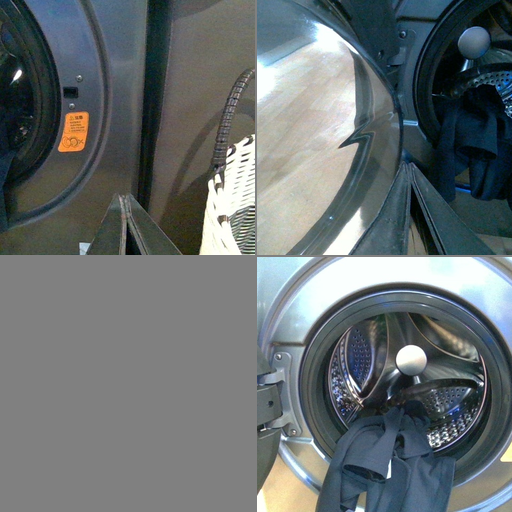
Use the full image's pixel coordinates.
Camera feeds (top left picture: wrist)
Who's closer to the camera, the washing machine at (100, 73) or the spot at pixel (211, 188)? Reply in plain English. Of the washing machine at (100, 73) and the spot at pixel (211, 188), the lower depth value goes to the spot at pixel (211, 188).
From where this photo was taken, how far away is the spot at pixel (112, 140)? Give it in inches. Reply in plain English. In this image, the depth of the spot at pixel (112, 140) is roughly 14.7 in.
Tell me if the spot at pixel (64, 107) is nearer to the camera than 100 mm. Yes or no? No
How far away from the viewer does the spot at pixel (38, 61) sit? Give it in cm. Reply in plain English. In this image, the depth of the spot at pixel (38, 61) is roughly 32.3 cm.
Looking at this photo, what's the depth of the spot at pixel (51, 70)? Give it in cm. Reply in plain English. The spot at pixel (51, 70) has a depth from the camera of 32.8 cm.
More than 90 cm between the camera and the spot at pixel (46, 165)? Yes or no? No
